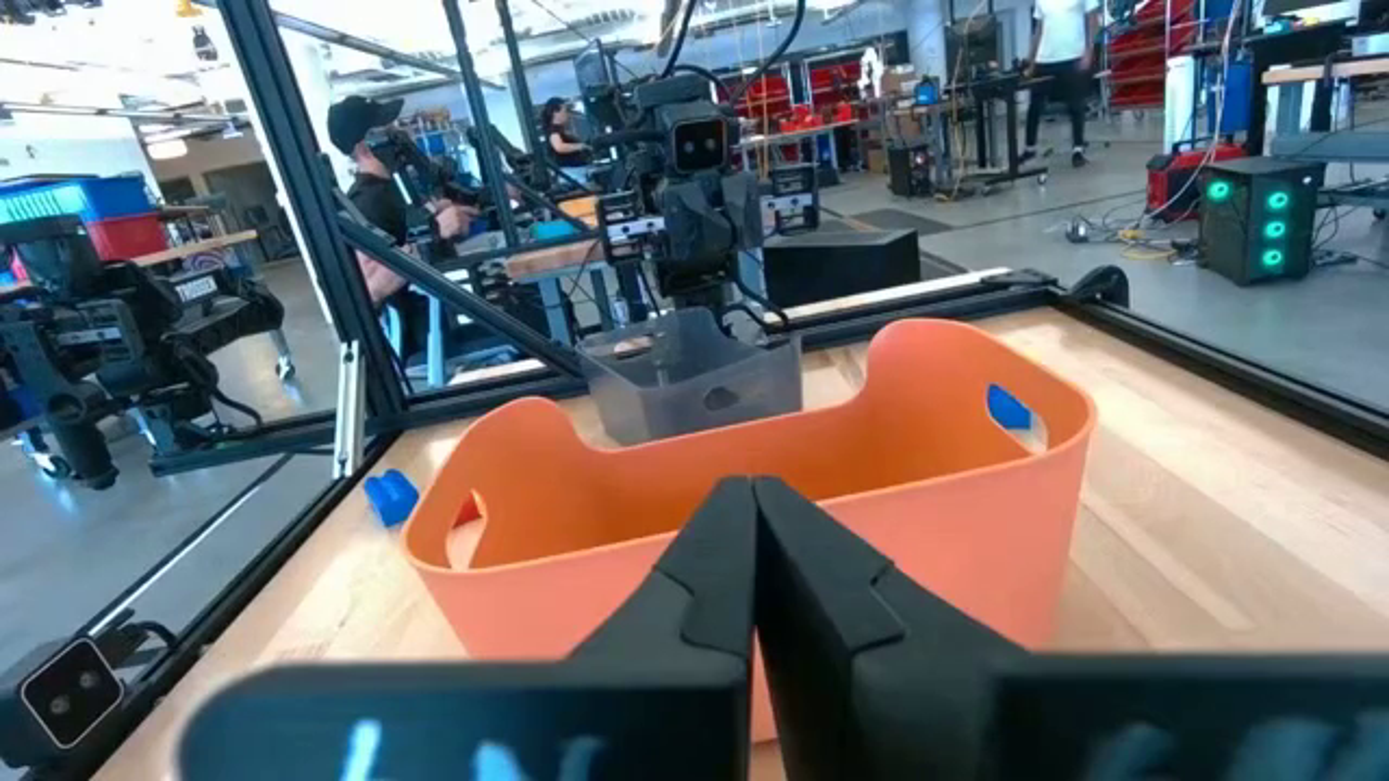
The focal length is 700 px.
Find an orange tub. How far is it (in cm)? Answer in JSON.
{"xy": [903, 458], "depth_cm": 41.0}
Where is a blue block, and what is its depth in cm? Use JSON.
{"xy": [393, 497], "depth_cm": 55.9}
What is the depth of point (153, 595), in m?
0.521
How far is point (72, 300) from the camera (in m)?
0.709
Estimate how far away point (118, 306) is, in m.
0.695
